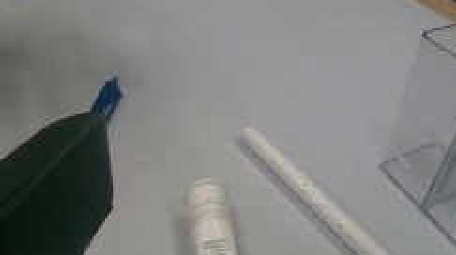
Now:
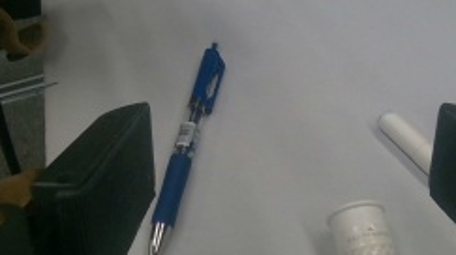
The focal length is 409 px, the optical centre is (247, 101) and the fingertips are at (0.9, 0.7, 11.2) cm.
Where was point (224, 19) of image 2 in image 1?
[128, 62]
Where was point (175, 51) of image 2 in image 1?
[80, 83]
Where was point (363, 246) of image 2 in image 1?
[202, 211]
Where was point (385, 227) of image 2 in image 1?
[223, 199]
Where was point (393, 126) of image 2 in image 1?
[249, 136]
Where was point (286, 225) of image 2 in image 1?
[152, 209]
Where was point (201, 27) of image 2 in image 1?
[107, 66]
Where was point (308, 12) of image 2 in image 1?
[200, 57]
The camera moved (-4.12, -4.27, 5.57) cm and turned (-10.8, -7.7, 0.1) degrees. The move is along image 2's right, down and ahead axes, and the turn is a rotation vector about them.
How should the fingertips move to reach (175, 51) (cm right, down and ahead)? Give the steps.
Same point in image 1: (80, 83)
Lens distortion: small
Corrected for the turn = (80, 83) rotated by (10.8, 7.7, -0.1) degrees = (138, 7)
Disparity in y = 7 - 51 = -44 px
Pixels from centre = 7 - 101 = -94 px
Depth = (focal length * move down - pixels from centre * move ahead) / disparity = (409 * (-4.27) - (-94) * 5.57) / (-44) = (-1746.43 - (-523.58)) / (-44) = -1222.85 / (-44) = 27.8 cm
Right of the camera = (x - centre x) * depth / focal length = (175 - 247) * 27.8 / 409 = -4.9 cm
Down from the camera = (y - centre y) * depth / focal length = (51 - 101) * 27.8 / 409 = -3.4 cm
Offset = (right, down, depth) - fingertips = (-4.9, -3.4, 27.8) - (0.9, 0.7, 11.2) = (-5.8, -4.1, 16.6) cm
Between the fingers? no
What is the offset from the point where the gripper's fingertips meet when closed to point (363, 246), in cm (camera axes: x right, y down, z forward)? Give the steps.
Same point in image 1: (202, 211)
Lens distortion: small
Corrected for the turn = (202, 211) rotated by (10.8, 7.7, -0.1) degrees = (258, 131)
Disparity in y = 131 - 246 = -115 px
Pixels from centre = 131 - 101 = 30 px
Depth = (focal length * move down - pixels from centre * move ahead) / disparity = (409 * (-4.27) - 30 * 5.57) / (-115) = (-1746.43 - 167.1) / (-115) = -1913.53 / (-115) = 16.6 cm
Right of the camera = (x - centre x) * depth / focal length = (363 - 247) * 16.6 / 409 = 4.7 cm
Down from the camera = (y - centre y) * depth / focal length = (246 - 101) * 16.6 / 409 = 5.9 cm
Offset = (right, down, depth) - fingertips = (4.7, 5.9, 16.6) - (0.9, 0.7, 11.2) = (3.8, 5.2, 5.4) cm
Between the fingers? no
